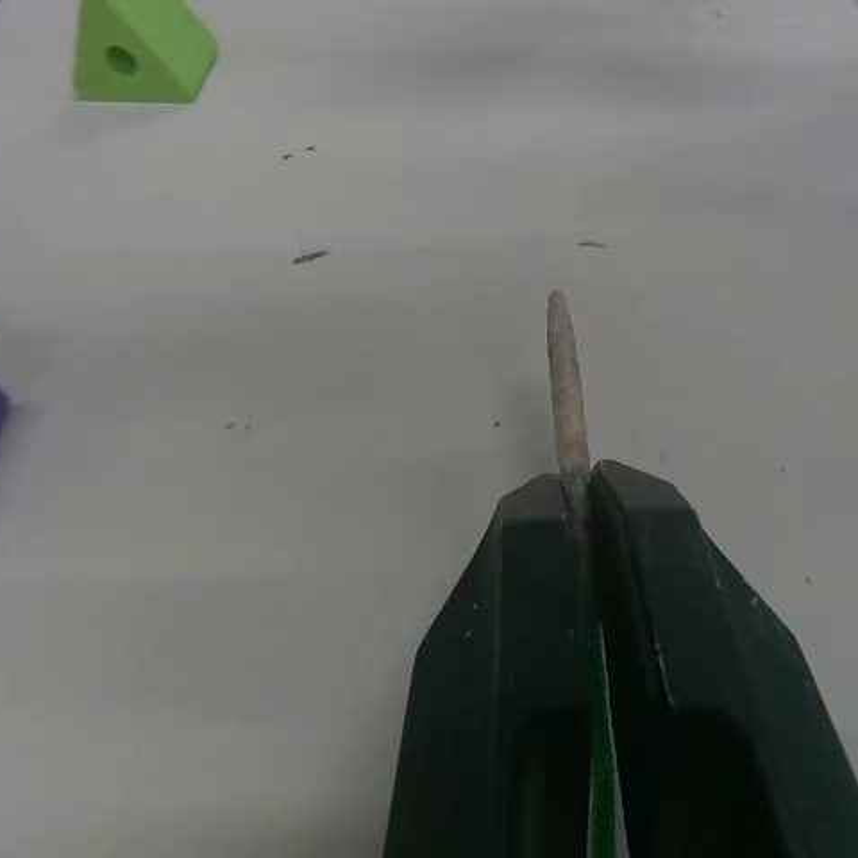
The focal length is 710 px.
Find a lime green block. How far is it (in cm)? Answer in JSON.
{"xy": [142, 49], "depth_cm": 17.8}
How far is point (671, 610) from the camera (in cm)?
6.7
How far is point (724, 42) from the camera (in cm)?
21.6
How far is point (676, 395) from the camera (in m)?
0.129
